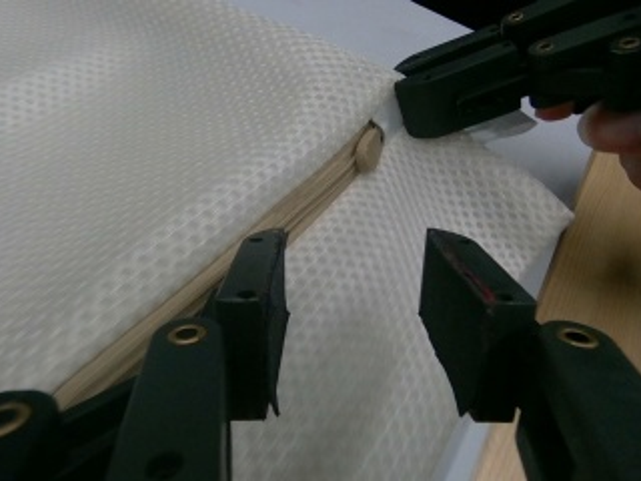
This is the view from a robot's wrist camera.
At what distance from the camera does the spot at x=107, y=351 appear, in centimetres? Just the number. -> 8.7
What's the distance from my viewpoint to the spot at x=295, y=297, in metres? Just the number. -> 0.115
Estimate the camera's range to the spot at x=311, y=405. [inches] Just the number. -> 4.6
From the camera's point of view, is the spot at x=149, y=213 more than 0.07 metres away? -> Yep
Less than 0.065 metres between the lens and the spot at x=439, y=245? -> Nope
